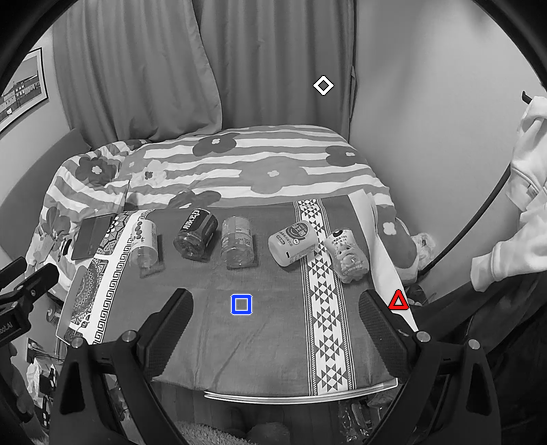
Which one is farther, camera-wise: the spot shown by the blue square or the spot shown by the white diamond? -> spot shown by the white diamond
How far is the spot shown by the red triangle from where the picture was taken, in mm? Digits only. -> 269
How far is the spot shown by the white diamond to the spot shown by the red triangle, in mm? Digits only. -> 1449
